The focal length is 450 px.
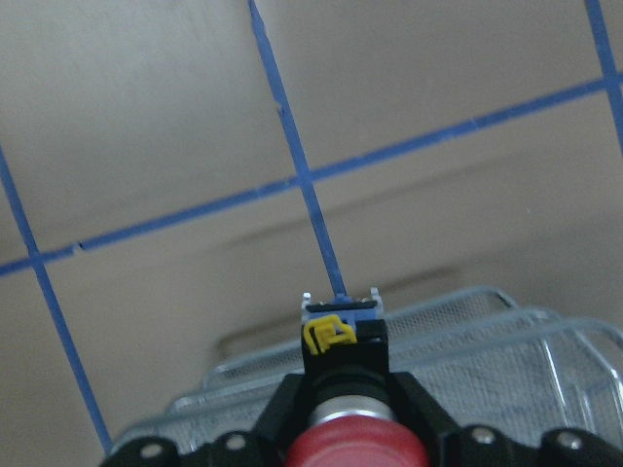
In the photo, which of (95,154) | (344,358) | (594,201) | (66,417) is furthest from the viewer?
(66,417)

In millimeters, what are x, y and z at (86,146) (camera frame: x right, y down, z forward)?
(-187, -72, 372)

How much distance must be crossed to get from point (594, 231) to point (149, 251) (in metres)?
0.36

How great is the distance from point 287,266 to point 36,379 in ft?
0.82

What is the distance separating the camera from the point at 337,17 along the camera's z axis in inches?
13.60

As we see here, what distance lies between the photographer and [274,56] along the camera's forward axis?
352 millimetres

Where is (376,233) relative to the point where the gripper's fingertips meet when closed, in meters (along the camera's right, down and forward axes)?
(0.039, -0.058, 0.203)

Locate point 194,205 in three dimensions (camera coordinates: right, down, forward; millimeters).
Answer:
(-98, -23, 371)

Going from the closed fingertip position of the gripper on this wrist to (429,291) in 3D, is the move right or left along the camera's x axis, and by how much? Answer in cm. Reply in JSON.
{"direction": "right", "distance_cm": 8.2}

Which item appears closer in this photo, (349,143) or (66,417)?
(349,143)

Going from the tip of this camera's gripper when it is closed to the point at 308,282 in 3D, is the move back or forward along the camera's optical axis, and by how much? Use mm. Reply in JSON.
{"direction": "forward", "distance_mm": 212}

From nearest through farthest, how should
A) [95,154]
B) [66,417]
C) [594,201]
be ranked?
[594,201] → [95,154] → [66,417]

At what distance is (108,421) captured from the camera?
40.1 cm

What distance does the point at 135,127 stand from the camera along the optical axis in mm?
367

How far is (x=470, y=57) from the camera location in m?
0.34

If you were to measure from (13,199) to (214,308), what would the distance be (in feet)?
0.64

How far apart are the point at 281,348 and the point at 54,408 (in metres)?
0.22

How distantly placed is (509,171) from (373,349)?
24.8 cm

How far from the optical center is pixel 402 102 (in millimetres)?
349

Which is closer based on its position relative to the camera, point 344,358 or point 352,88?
point 344,358

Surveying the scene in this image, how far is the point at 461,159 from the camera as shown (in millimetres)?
351

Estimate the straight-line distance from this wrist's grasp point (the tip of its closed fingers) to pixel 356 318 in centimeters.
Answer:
2.8

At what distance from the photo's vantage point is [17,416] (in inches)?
16.01

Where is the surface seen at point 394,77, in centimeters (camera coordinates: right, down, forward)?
(6.2, -12.0, 34.8)

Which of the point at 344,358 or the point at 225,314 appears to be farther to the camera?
the point at 225,314

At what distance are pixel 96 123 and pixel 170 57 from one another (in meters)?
0.08

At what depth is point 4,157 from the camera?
378 mm
